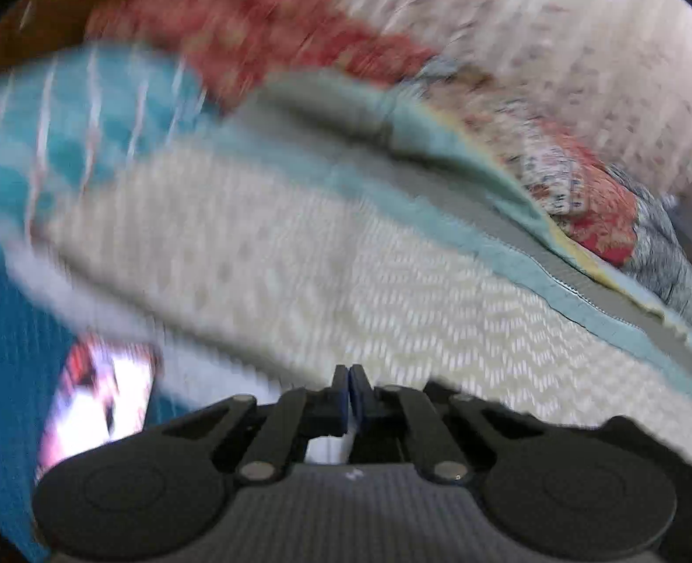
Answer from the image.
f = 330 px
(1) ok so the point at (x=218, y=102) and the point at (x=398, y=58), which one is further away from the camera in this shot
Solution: The point at (x=398, y=58).
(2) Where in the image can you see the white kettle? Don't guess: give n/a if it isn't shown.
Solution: n/a
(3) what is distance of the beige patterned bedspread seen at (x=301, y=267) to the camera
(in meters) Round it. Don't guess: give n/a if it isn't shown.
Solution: About 0.29 m.
